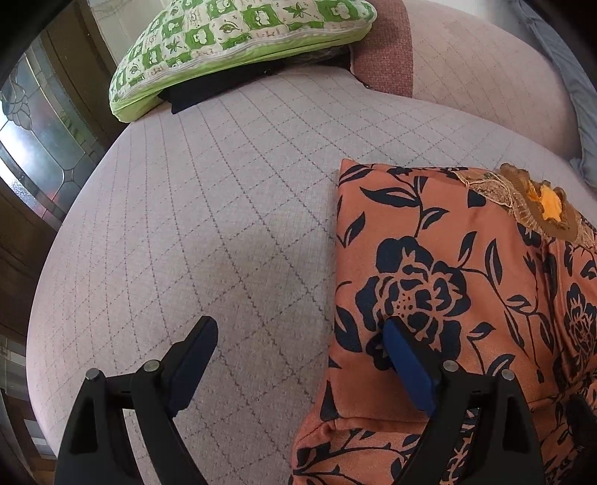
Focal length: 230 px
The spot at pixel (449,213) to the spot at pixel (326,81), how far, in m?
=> 0.32 meters
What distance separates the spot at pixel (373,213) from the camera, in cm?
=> 14 centimeters
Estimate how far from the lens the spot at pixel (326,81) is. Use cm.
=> 30 centimeters
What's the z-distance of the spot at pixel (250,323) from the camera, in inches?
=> 6 inches
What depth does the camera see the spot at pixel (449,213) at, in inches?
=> 5 inches
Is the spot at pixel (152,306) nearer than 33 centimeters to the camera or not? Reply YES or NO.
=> YES
